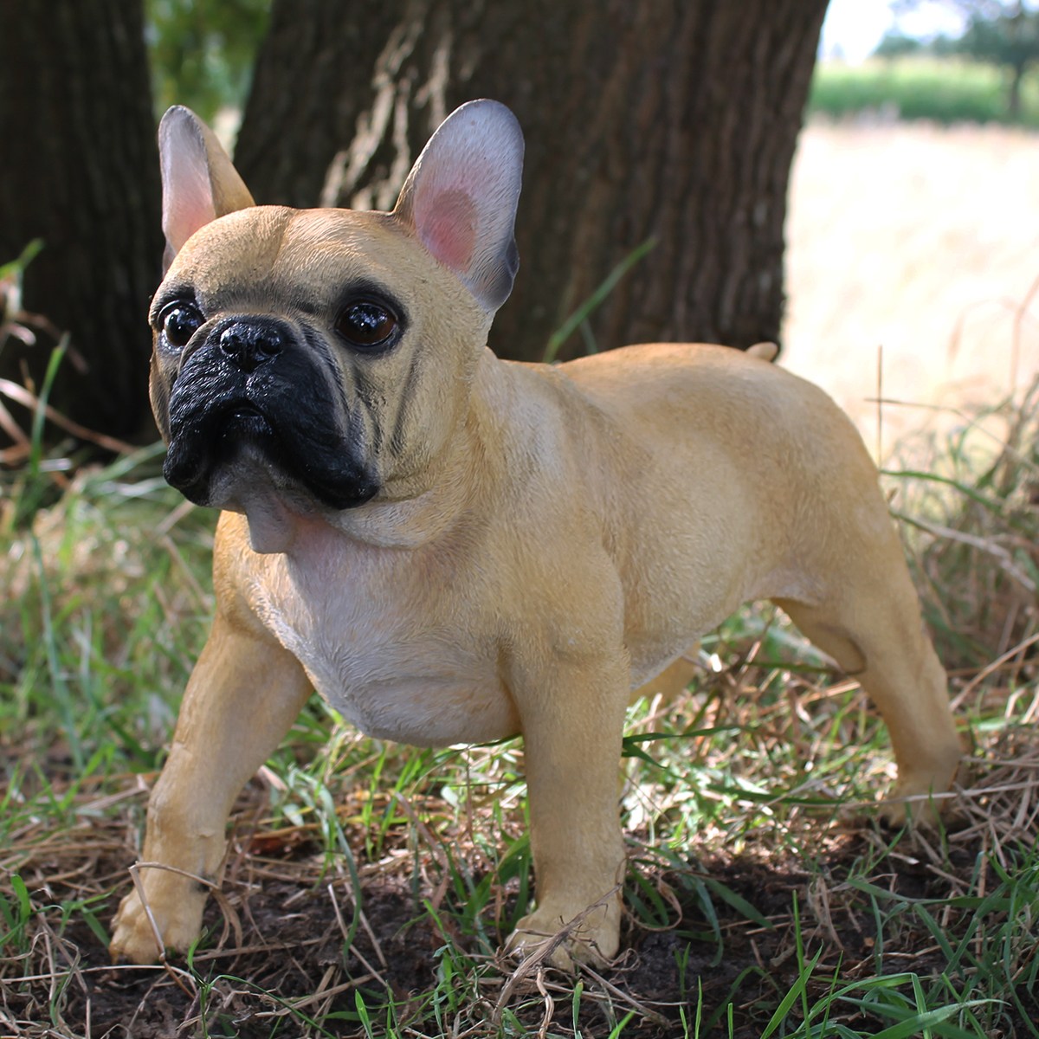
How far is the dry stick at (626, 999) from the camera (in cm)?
99.7
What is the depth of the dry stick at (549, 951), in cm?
99.2
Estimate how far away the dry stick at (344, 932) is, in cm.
106.8
